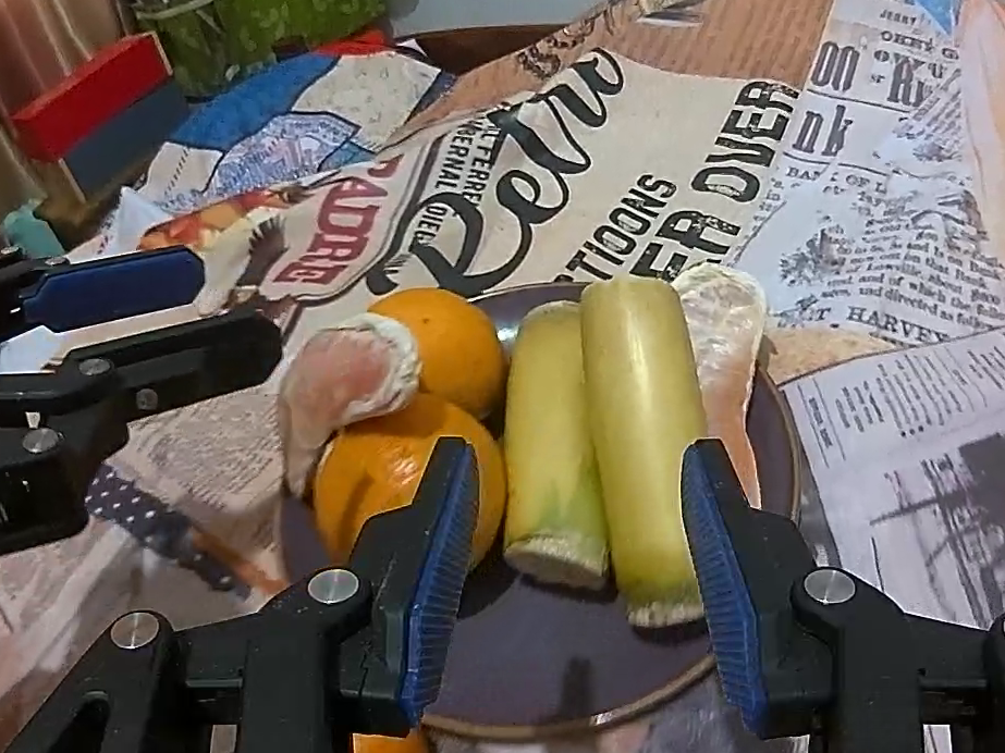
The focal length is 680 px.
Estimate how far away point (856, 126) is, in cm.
40.9
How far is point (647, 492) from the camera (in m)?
0.194
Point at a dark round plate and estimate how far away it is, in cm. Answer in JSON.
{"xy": [541, 663], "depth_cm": 19.1}
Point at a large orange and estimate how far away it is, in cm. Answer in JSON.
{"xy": [463, 363], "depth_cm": 24.9}
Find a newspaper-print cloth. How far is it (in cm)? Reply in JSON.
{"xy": [723, 108], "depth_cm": 44.0}
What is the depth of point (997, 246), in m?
0.305
